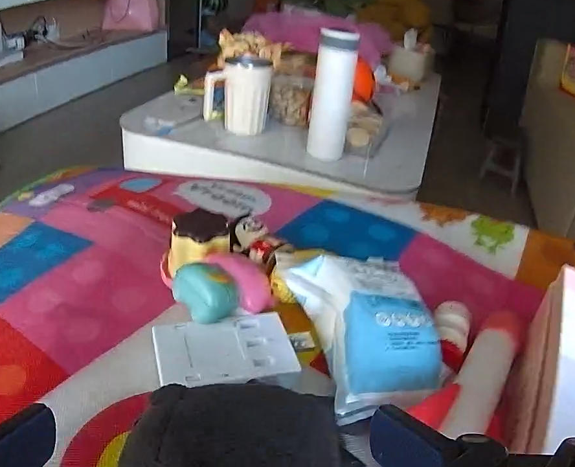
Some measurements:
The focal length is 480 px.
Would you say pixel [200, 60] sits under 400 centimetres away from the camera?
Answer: yes
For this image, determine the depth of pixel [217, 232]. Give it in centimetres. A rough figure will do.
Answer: 31 centimetres
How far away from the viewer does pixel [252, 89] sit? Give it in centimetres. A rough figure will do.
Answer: 81 centimetres
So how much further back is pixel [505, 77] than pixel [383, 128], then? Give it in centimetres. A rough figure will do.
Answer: 124 centimetres
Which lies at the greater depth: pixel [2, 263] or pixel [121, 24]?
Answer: pixel [121, 24]
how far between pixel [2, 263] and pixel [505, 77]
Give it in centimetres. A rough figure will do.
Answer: 243 centimetres
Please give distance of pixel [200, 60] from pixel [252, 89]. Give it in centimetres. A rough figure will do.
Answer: 229 centimetres
